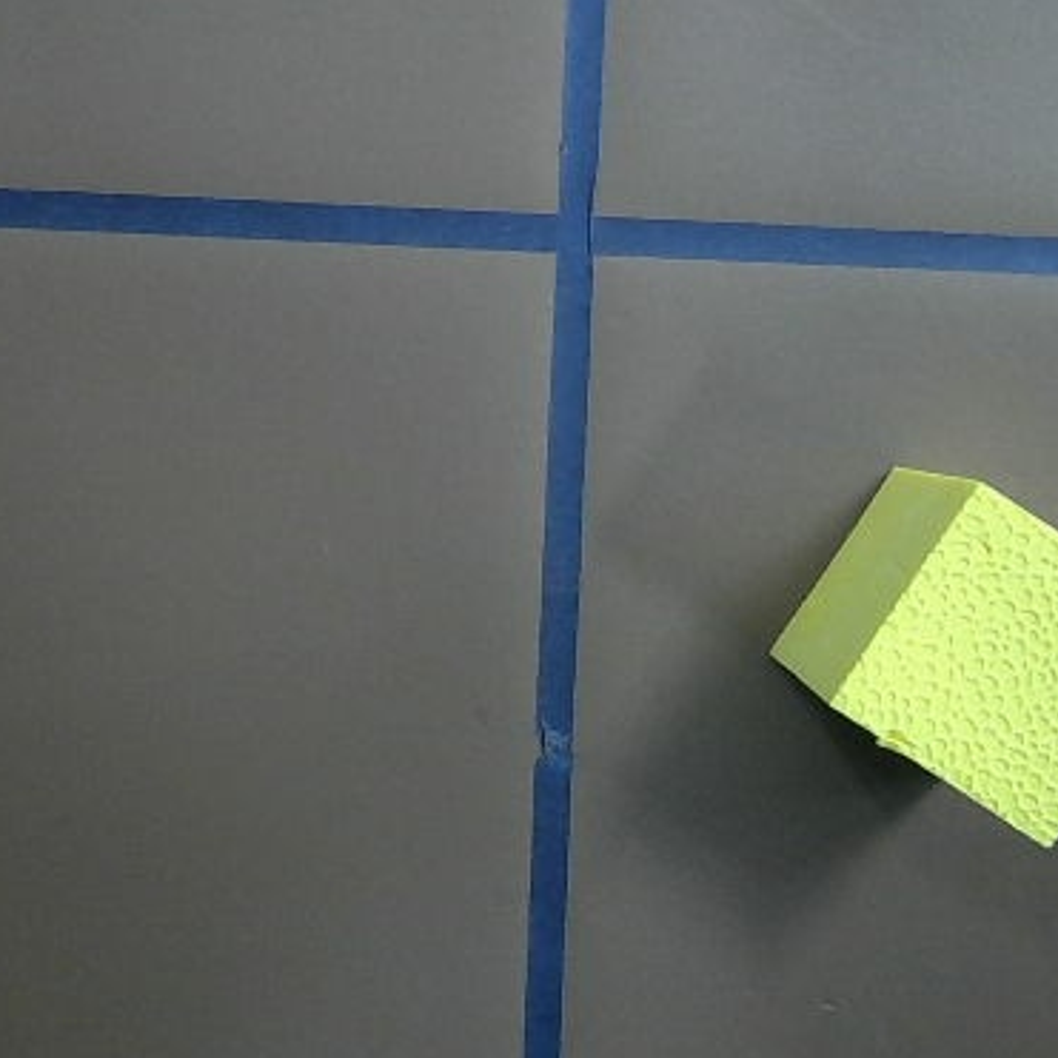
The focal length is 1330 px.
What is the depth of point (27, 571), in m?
0.342
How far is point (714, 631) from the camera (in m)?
0.351
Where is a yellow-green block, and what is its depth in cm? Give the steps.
Location: (988, 648)
Endpoints: (906, 757), (1057, 531)
Size in pixels = sqrt((1057 - 906)**2 + (757 - 531)**2) = 272 px
Real size ~ 6.0 cm
Distance = focal length * real size / size in pixels = 1330 * 6.0 / 272 = 29.3 cm
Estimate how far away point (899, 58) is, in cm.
34.5
